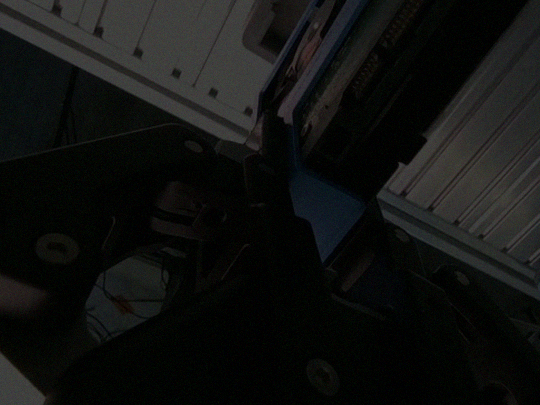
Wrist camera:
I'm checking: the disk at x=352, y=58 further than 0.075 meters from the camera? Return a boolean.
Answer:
True
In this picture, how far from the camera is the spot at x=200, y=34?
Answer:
0.412 meters
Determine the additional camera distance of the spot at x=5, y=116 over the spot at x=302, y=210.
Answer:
1.182 meters
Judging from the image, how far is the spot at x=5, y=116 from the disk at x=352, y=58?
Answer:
1.456 meters
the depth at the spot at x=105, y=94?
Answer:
1.267 meters
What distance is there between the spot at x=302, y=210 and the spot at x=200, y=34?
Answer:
0.327 meters
